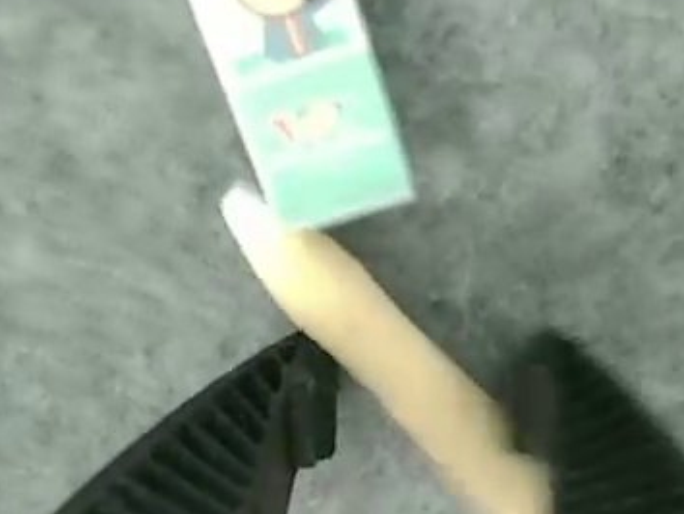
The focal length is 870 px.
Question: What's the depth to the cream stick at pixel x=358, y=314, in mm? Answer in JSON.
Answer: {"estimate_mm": 110}

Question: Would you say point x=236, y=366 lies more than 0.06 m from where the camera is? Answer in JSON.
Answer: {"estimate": true}

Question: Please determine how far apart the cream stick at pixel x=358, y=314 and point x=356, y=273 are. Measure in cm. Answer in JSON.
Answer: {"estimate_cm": 0.5}

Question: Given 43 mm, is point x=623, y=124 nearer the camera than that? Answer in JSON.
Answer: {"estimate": false}

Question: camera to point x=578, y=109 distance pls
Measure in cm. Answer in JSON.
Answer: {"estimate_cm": 10.1}

